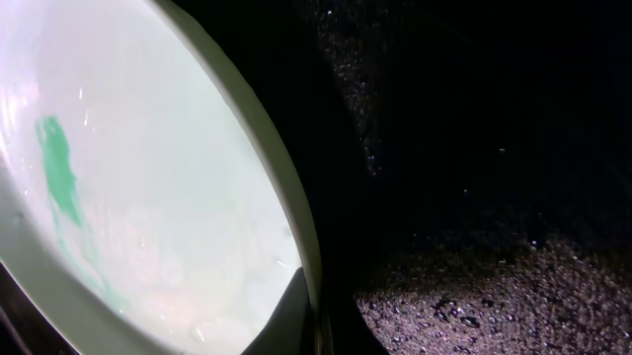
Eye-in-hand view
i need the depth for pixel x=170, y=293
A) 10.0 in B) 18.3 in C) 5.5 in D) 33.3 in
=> C)
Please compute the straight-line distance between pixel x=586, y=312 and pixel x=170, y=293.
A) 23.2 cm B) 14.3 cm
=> B)
